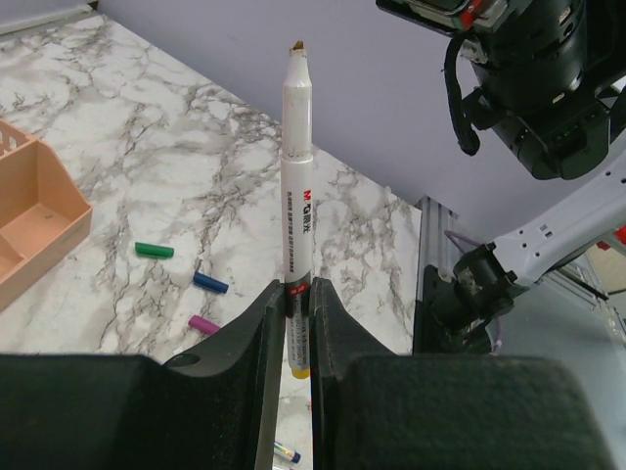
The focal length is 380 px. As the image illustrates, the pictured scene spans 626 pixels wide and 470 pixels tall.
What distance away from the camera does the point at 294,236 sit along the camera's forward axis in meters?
0.124

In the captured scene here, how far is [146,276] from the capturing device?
0.414m

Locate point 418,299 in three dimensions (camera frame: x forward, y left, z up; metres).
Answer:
(0.610, -0.161, -0.094)

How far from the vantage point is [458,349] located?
1.862 ft

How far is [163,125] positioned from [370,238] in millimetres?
371

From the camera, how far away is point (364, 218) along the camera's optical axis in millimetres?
675

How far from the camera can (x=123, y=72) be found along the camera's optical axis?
0.611 meters

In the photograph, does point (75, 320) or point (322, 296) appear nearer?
point (322, 296)

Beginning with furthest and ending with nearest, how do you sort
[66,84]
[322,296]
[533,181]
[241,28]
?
[533,181] > [241,28] > [66,84] > [322,296]

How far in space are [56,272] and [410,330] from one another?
1.463 feet

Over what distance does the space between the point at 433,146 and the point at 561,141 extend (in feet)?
1.733

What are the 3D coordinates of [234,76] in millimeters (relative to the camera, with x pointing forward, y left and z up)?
(739, 160, 316)

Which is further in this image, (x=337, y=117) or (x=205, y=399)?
(x=337, y=117)

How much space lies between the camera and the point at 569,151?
0.236 m

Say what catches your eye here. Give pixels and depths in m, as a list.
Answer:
- whitish pen [297, 166]: 0.112 m

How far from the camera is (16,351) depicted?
1.042ft

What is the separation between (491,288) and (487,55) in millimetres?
366

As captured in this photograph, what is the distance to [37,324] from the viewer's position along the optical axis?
13.26 inches
